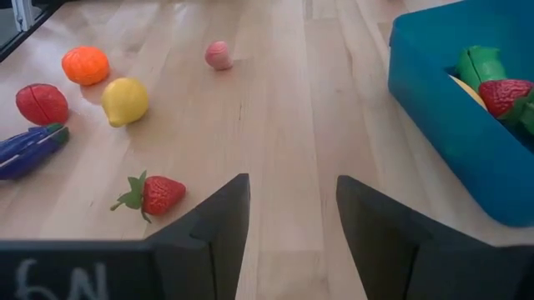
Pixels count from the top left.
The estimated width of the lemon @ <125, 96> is 45 millimeters.
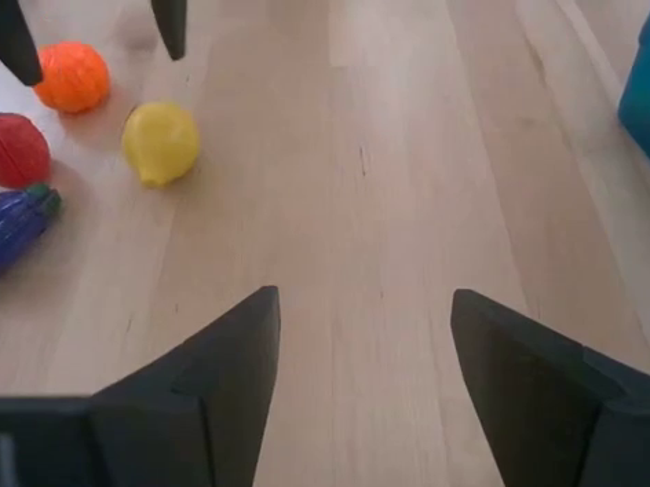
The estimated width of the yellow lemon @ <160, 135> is 44 millimeters.
